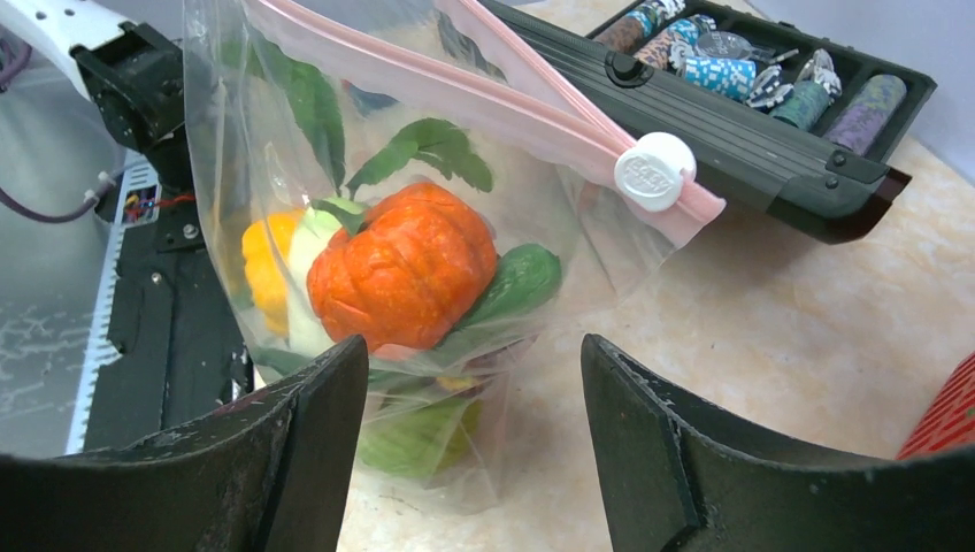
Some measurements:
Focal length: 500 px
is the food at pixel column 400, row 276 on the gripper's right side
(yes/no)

no

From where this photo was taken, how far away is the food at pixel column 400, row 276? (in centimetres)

18.6 centimetres

